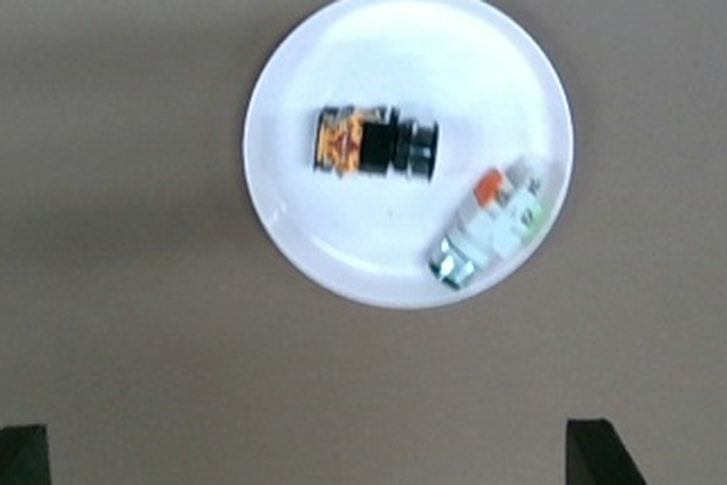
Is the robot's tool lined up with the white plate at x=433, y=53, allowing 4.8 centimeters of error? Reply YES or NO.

NO

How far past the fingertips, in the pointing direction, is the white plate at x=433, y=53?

Along where the gripper points, the separation between its tips and the white plate at x=433, y=53 is 34.2 centimeters.

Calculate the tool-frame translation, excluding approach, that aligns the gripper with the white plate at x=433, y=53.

Aligning the claw with the white plate at x=433, y=53 in the end effector's frame takes 5.3 centimeters right and 5.8 centimeters up.

